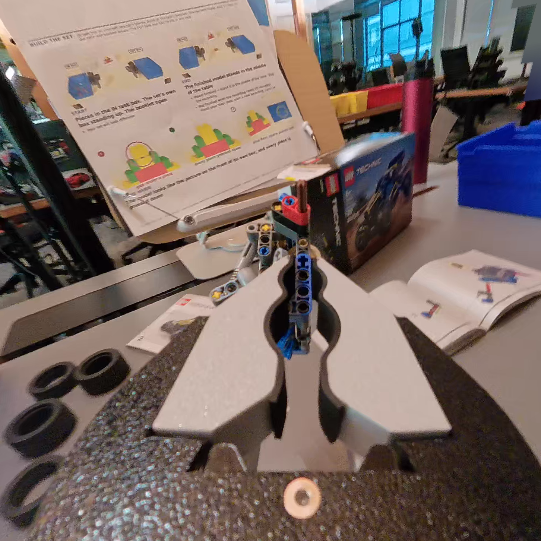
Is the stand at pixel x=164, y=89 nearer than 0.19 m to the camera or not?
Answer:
No.
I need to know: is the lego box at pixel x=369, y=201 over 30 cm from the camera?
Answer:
Yes.
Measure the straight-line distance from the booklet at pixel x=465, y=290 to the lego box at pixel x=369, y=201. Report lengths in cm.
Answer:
16.1 cm.
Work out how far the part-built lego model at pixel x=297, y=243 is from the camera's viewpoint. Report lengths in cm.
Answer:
14.8 cm.
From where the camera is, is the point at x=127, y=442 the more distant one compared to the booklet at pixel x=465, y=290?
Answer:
No.
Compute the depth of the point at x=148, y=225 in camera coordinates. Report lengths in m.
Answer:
0.385 m.
